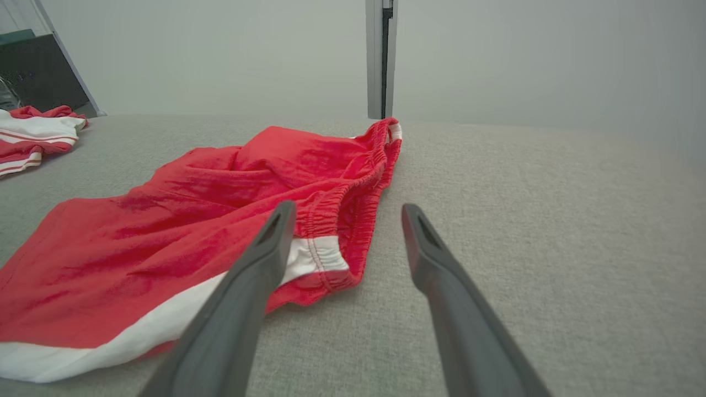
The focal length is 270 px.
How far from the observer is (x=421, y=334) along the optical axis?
0.15m

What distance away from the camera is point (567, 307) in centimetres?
15.6

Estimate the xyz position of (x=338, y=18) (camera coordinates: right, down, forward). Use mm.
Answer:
(-29, -389, 583)

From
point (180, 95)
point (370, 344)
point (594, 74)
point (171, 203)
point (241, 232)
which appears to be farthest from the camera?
point (180, 95)

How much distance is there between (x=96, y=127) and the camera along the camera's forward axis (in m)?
0.45

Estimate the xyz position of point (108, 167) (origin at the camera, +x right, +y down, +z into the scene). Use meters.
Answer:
(-0.291, -0.034, 0.313)

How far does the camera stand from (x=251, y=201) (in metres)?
0.22

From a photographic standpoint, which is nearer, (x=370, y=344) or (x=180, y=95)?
(x=370, y=344)

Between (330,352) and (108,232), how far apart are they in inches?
7.66

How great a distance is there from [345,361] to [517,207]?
0.18 meters

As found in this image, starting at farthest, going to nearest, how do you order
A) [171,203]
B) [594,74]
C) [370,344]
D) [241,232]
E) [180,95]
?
[180,95]
[594,74]
[171,203]
[241,232]
[370,344]

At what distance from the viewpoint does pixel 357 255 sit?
18.1cm

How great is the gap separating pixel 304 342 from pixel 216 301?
10.6 cm

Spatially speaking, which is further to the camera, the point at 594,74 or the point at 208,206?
the point at 594,74

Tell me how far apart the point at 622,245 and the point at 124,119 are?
692mm

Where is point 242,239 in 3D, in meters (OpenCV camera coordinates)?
(-0.068, 0.027, 0.167)

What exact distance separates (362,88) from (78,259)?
608 mm

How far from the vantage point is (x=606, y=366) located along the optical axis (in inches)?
5.17

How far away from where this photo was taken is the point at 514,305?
158 millimetres

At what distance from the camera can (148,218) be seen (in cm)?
20.4

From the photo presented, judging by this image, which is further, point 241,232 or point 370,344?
point 241,232

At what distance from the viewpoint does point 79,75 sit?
84.5cm

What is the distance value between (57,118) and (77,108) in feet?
5.32
